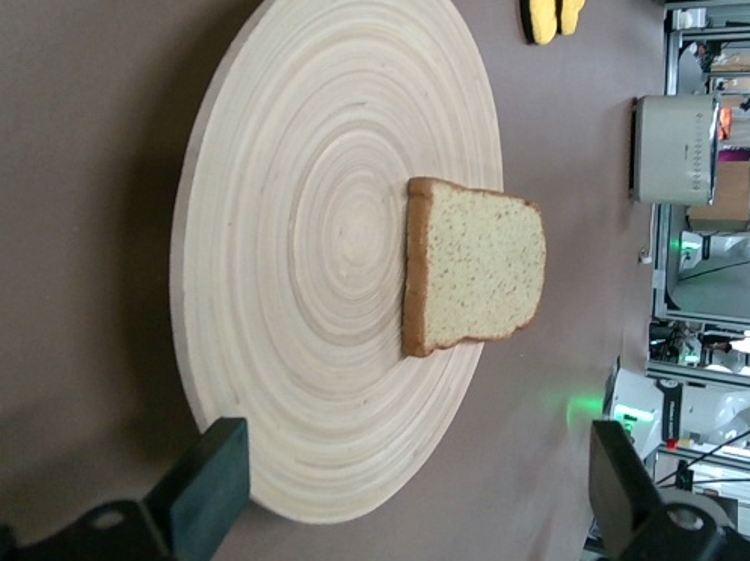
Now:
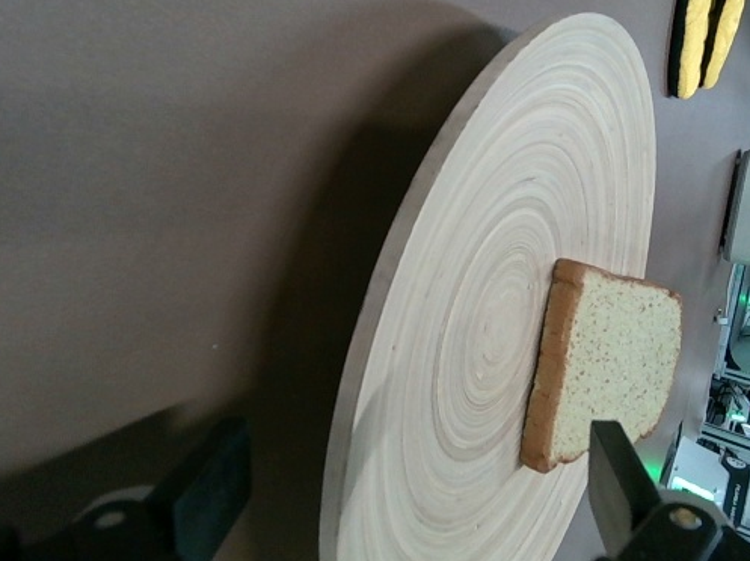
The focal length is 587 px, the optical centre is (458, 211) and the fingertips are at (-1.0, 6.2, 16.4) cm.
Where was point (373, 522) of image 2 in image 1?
[239, 370]
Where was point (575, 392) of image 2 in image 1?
[442, 288]
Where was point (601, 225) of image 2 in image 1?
[450, 148]
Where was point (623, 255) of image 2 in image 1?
[479, 174]
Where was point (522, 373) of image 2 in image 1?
[392, 276]
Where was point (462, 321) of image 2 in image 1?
[312, 223]
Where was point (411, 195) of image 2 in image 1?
[210, 93]
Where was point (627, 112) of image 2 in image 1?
[448, 44]
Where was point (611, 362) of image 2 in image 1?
[474, 262]
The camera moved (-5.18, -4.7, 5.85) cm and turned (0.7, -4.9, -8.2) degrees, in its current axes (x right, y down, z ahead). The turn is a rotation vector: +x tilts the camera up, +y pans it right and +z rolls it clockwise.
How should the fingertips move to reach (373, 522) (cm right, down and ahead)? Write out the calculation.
Match in image 1: (239, 370)
Lens distortion: small
Without the rotation = (239, 370) rotated by (-0.7, 4.9, 8.2) degrees = (274, 344)
Parallax in y = 344 - 522 = -178 px
Pixels from centre = 344 - 211 = 133 px
Depth = (focal length * move down - pixels from centre * move ahead) / parallax = (587 * (-4.7) - 133 * 5.85) / (-178) = (-2758.9 - 778.05) / (-178) = -3536.95 / (-178) = 19.9 cm
Right of the camera: about -2.9 cm
Down from the camera: about 10.7 cm
From the fingertips = (right, down, depth) - fingertips = (-2.9, 10.7, 19.9) - (-1.0, 6.2, 16.4) = (-1.9, 4.5, 3.5) cm
Would the fingertips close on that exact spot? no
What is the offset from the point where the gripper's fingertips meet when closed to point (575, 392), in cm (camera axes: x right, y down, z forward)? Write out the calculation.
Match in image 1: (442, 288)
Lens distortion: small
Without the rotation = (442, 288) rotated by (-0.7, 4.9, 8.2) degrees = (481, 296)
Parallax in y = 296 - 392 = -96 px
Pixels from centre = 296 - 211 = 85 px
Depth = (focal length * move down - pixels from centre * move ahead) / parallax = (587 * (-4.7) - 85 * 5.85) / (-96) = (-2758.9 - 497.25) / (-96) = -3256.15 / (-96) = 33.9 cm
Right of the camera = (x - centre x) * depth / focal length = (575 - 458) * 33.9 / 587 = 6.8 cm
Down from the camera = (y - centre y) * depth / focal length = (392 - 211) * 33.9 / 587 = 10.5 cm
From the fingertips = (right, down, depth) - fingertips = (6.8, 10.5, 33.9) - (-1.0, 6.2, 16.4) = (7.8, 4.3, 17.5) cm
Would the fingertips close on that exact spot? no
